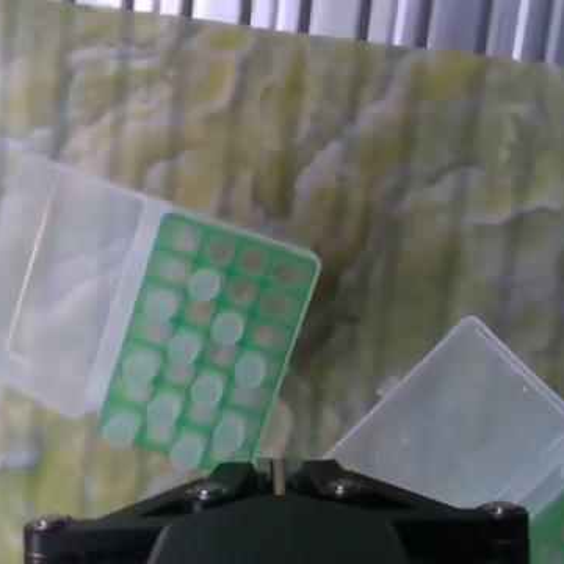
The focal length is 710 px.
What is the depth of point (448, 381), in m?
0.49
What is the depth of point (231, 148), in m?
0.48
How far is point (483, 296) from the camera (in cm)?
48.7
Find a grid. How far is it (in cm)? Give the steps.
Location: (227, 282)
Endpoints: (169, 453), (243, 235)
Span in the image = sqrt((243 - 169)^2 + (453 - 235)^2) = 230 px
True span ≈ 11.9 cm
Depth = focal length * true span / span in the image = 710 * 11.9 / 230 = 36.7 cm
